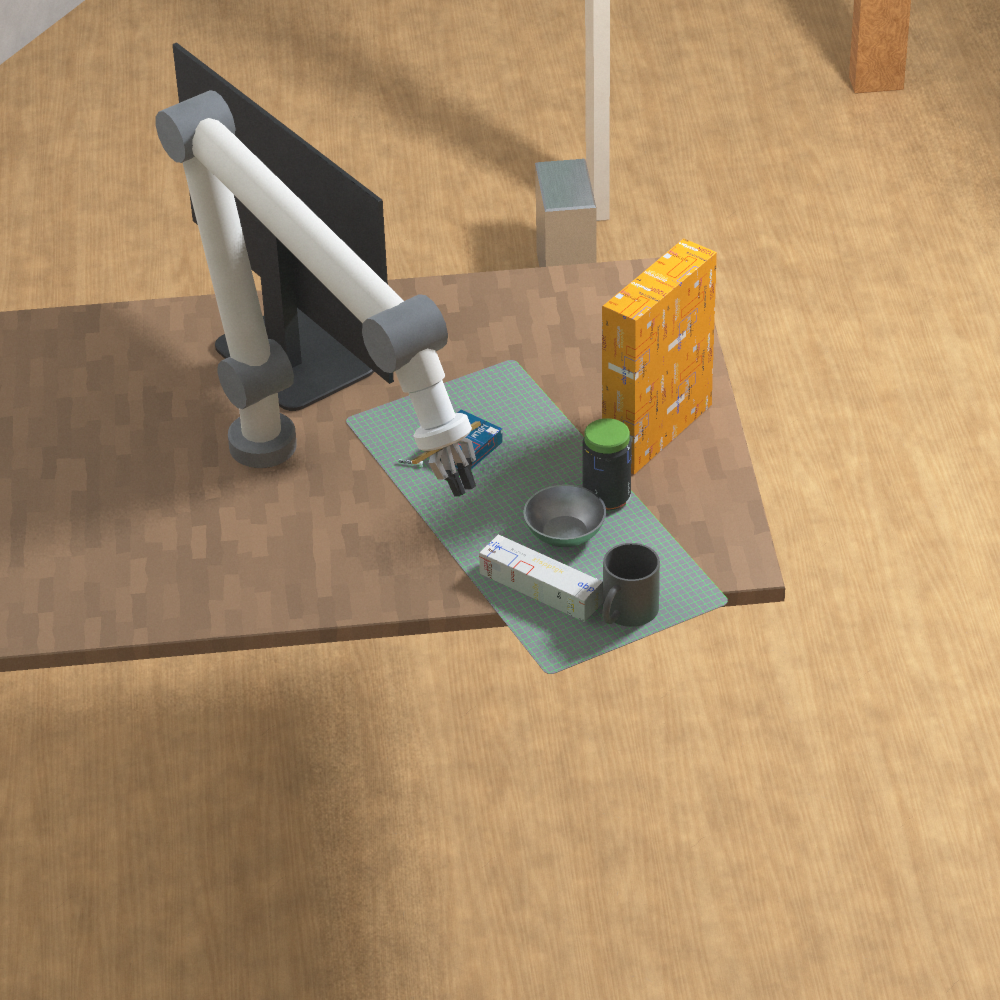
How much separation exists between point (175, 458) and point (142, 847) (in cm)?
82.7

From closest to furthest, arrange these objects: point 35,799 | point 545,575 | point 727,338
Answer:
point 545,575
point 35,799
point 727,338

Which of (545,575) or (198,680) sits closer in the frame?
(545,575)

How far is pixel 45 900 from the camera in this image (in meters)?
4.64

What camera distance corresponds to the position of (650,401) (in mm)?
4099

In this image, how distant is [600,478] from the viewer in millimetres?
4048

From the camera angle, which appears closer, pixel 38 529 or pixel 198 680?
pixel 38 529

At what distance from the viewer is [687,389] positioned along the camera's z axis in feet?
13.71

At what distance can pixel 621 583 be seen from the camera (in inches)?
152.12

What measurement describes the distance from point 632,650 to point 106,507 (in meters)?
1.25

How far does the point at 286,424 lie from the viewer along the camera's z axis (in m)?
4.20

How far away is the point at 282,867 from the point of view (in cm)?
468.4

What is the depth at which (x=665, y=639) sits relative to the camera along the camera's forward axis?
5.06 meters

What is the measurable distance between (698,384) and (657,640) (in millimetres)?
957

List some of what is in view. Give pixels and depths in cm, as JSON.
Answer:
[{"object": "box", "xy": [541, 577], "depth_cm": 393.2}, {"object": "jar", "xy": [607, 461], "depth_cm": 402.5}]

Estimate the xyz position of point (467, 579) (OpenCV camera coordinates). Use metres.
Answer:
(-0.045, 0.111, 3.994)

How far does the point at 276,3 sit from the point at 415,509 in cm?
287.3

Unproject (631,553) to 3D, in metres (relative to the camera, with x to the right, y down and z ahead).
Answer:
(0.180, 0.073, 3.923)
